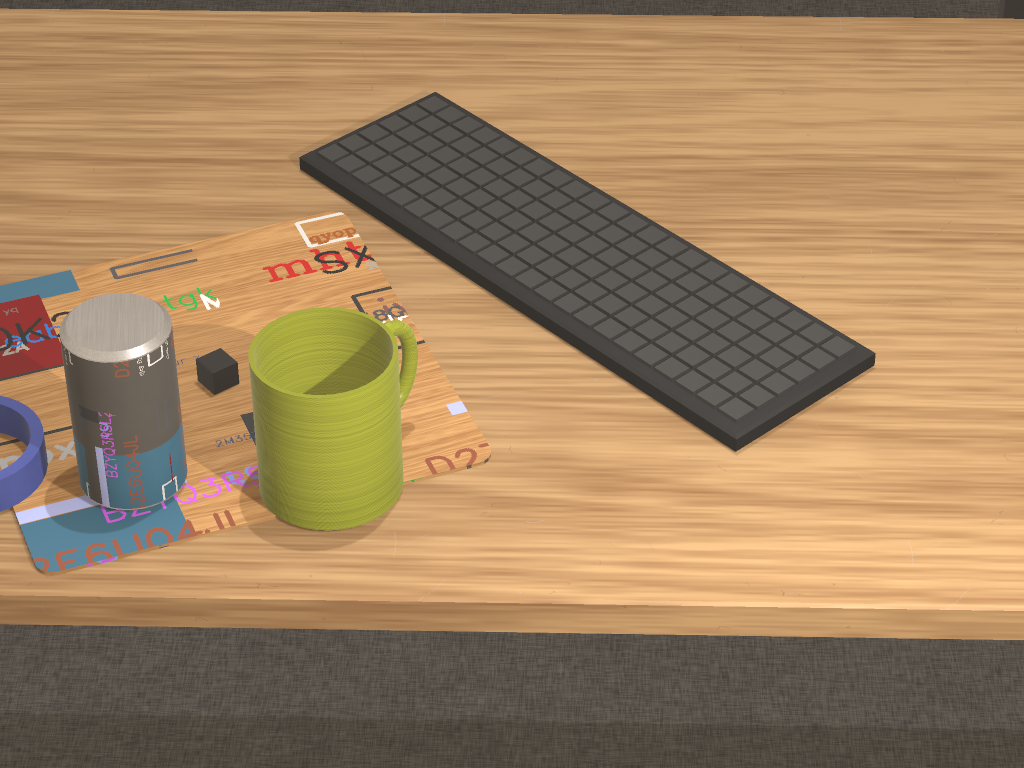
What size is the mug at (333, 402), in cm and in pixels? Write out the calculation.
True span ≈ 13.4 cm
Edges: (333, 307), (333, 529)
Span in pixels = 529 - 307 = 222 px
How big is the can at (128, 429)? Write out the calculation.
True span ≈ 13.4 cm
Edges: (111, 293), (138, 509)
Span in pixels = √((138 - 111)² + (509 - 293)²) = 218 px
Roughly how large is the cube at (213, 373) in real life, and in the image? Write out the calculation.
True span ≈ 2.8 cm
Edges: (198, 380), (237, 362)
Span in pixels = √((237 - 198)² + (380 - 362)²) = 43 px
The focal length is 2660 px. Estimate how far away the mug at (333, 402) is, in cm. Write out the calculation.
Distance = focal length · true span / span in pixels = 2660 · 13.4 / 222 = 160.6 cm
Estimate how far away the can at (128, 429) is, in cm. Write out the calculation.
Distance = focal length · true span / span in pixels = 2660 · 13.4 / 218 = 163.5 cm
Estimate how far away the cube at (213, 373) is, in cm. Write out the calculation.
Distance = focal length · true span / span in pixels = 2660 · 2.8 / 43 = 173.2 cm
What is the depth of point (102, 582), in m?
1.576
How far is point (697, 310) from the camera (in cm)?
175.6
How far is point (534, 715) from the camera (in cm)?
280.6
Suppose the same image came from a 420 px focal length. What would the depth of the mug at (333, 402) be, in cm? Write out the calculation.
Distance = focal length · true span / span in pixels = 420 · 13.4 / 222 = 25.4 cm
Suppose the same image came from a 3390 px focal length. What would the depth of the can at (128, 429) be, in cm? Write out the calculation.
Distance = focal length · true span / span in pixels = 3390 · 13.4 / 218 = 208.4 cm
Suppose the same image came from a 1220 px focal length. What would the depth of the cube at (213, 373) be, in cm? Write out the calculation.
Distance = focal length · true span / span in pixels = 1220 · 2.8 / 43 = 79.4 cm
